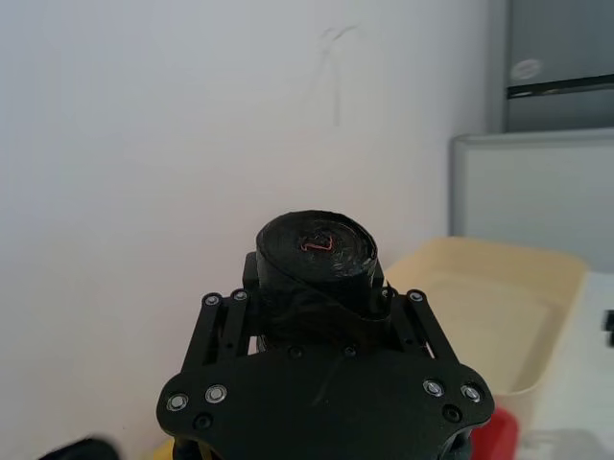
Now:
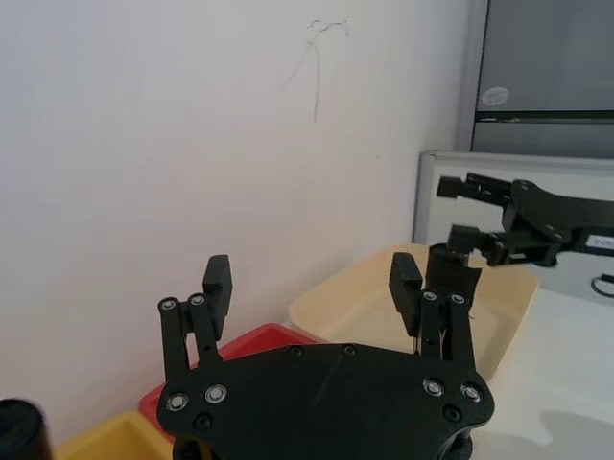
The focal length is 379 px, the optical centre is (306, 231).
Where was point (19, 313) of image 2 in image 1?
[137, 309]
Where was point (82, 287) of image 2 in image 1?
[182, 285]
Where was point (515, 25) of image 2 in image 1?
out of view
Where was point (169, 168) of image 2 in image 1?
[244, 172]
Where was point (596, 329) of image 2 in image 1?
out of view
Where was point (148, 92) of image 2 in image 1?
[221, 106]
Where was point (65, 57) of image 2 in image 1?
[152, 87]
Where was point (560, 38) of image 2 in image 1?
out of view
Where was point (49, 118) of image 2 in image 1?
[144, 143]
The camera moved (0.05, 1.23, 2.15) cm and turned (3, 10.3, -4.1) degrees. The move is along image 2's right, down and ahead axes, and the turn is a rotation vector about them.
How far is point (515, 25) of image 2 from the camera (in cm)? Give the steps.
Match in image 1: out of view, so can't triangulate
Depth by eye ≈ 109.2 cm
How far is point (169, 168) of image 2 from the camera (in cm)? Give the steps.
Match in image 1: (244, 172)
Lens distortion: small
Corrected for the turn = (244, 172) rotated by (-3, -10.3, 4.1) degrees = (176, 183)
Parallax in y = 183 - 168 = 15 px
Pixels from centre = 183 - 231 = -48 px
Depth = (focal length · move down - pixels from centre · move ahead) / parallax = (379 · 1.23 - (-48) · 2.15) / 15 = (466.17 - (-103.2)) / 15 = 569.37 / 15 = 38.0 cm
